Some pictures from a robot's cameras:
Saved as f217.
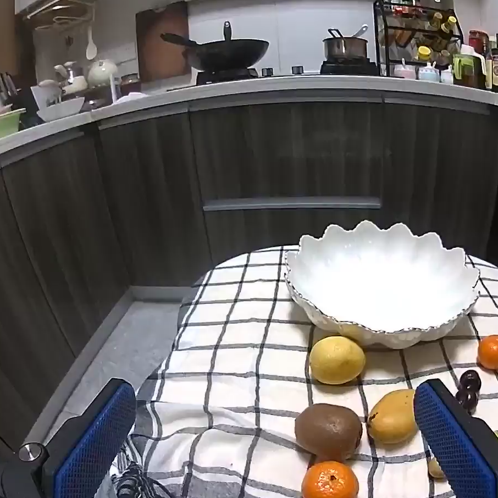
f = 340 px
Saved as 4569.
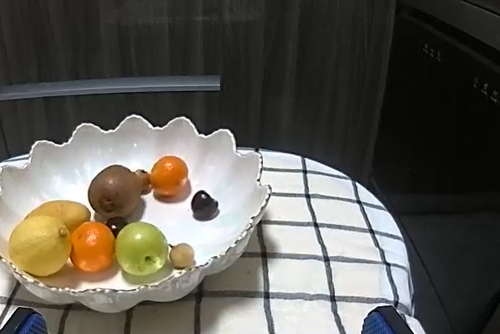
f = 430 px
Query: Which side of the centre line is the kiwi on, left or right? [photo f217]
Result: Right.
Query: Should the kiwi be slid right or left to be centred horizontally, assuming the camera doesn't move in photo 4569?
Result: Right.
